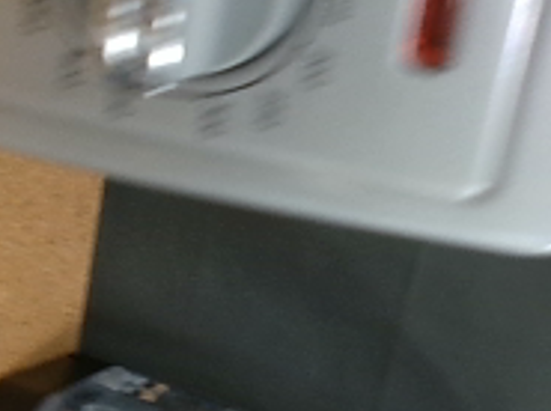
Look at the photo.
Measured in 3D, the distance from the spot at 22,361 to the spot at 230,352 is 12.1 centimetres.
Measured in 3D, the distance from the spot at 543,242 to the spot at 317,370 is 42.2 centimetres.
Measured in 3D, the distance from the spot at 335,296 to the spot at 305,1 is 41.3 centimetres.
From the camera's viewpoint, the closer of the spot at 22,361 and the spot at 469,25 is the spot at 469,25.
